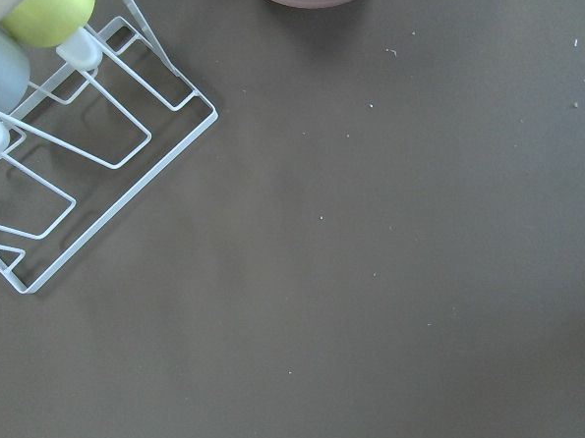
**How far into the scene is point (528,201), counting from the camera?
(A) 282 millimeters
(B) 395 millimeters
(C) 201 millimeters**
B

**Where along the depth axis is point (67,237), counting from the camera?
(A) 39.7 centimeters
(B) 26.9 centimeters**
A

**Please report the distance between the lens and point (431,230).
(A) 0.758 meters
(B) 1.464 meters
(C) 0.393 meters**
C

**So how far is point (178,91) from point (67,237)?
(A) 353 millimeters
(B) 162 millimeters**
B

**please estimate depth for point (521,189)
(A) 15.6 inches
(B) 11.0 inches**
A

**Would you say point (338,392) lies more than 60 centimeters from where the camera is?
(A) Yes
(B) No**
B

